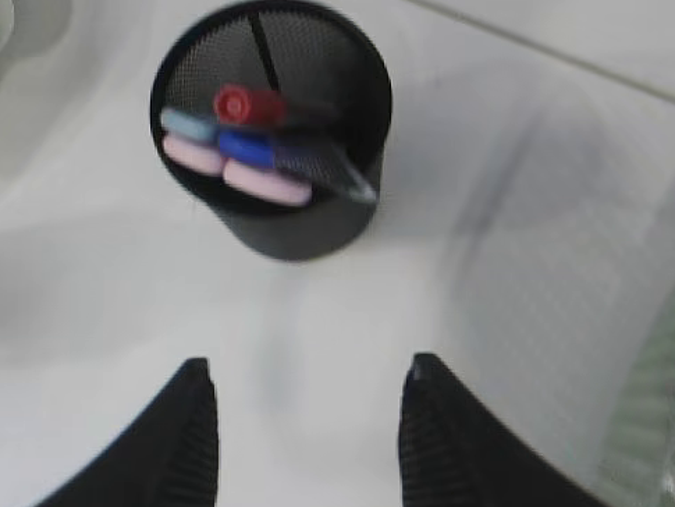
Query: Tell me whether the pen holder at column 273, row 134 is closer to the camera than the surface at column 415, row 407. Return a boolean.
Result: false
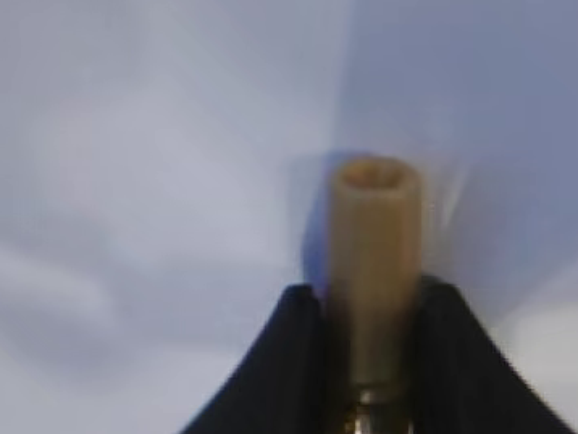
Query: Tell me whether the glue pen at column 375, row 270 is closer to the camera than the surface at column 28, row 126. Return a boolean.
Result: true
